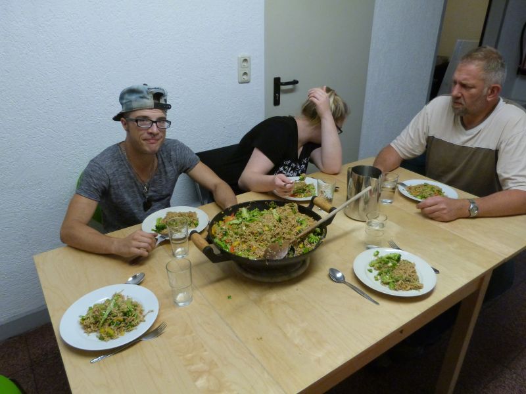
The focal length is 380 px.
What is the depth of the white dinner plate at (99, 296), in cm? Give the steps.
Edge pixels: (59, 334), (158, 301)
Real size ~ 27.9 cm
Size in pixels = sqrt((158 - 59)**2 + (334 - 301)**2) = 104 px
Distance = focal length * real size / size in pixels = 380 * 27.9 / 104 = 101.9 cm
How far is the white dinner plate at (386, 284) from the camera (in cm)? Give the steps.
Edge pixels: (352, 266), (436, 279)
Real size ~ 26.8 cm
Size in pixels = sqrt((436 - 352)**2 + (279 - 266)**2) = 85 px
Distance = focal length * real size / size in pixels = 380 * 26.8 / 85 = 119.8 cm
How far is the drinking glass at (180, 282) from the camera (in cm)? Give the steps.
Edge pixels: (178, 258), (180, 306)
Real size ~ 13.3 cm
Size in pixels = sqrt((180 - 178)**2 + (306 - 258)**2) = 48 px
Distance = focal length * real size / size in pixels = 380 * 13.3 / 48 = 105.3 cm
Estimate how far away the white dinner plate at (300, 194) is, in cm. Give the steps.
Edge pixels: (272, 191), (318, 191)
Real size ~ 20.2 cm
Size in pixels = 318 - 272 = 46 px
Distance = focal length * real size / size in pixels = 380 * 20.2 / 46 = 166.9 cm
